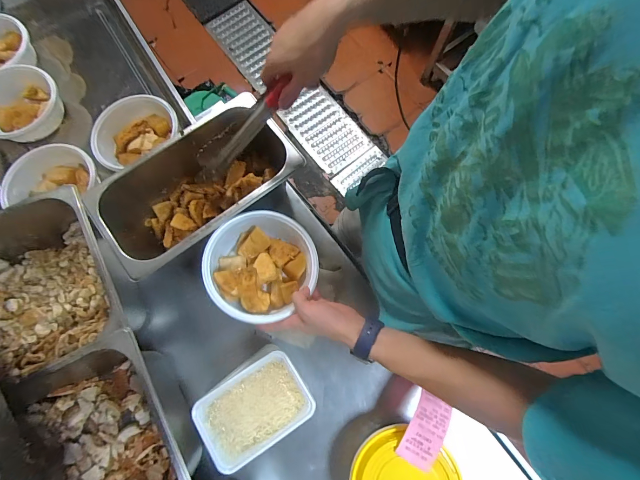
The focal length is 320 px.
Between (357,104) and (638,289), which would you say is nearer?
(638,289)

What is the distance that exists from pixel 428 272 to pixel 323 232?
323 millimetres

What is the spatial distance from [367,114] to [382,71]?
11.08 inches

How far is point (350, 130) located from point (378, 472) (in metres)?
1.46

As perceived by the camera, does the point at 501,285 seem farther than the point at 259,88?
No

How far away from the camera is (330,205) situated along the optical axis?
1.47 meters

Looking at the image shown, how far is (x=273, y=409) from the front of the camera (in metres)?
0.49

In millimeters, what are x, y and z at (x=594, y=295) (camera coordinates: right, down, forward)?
(155, 31, 179)

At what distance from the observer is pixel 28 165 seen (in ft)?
1.98

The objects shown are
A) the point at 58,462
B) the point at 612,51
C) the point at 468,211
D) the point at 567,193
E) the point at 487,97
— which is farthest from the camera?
the point at 58,462

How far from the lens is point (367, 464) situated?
489mm

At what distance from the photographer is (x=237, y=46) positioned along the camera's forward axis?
1683 millimetres

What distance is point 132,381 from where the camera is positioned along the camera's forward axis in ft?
1.79

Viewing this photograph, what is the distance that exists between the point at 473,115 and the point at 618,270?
0.468ft

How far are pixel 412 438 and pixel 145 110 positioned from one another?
782 millimetres

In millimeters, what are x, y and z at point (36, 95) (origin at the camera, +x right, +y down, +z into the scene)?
(-610, -310, 682)

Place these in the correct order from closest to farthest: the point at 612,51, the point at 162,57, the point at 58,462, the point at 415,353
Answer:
1. the point at 612,51
2. the point at 415,353
3. the point at 58,462
4. the point at 162,57

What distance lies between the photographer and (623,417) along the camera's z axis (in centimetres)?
22.7

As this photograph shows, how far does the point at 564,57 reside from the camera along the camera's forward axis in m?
0.18

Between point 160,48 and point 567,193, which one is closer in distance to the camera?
point 567,193

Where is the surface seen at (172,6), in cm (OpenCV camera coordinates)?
(-77.4, -122.5, 166.5)

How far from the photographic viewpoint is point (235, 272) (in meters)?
0.48

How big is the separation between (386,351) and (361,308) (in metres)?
0.15
